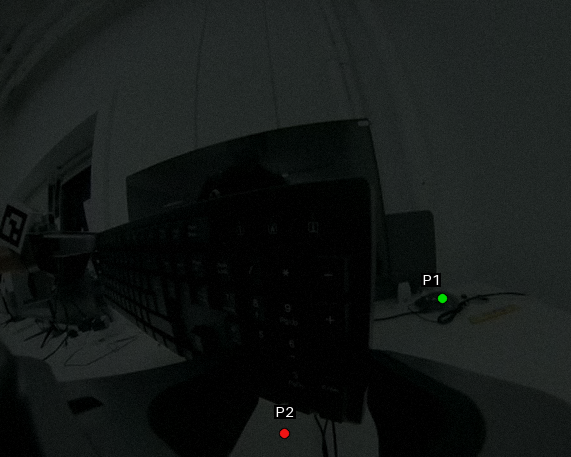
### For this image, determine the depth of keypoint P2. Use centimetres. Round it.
14

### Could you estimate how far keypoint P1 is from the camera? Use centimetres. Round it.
36

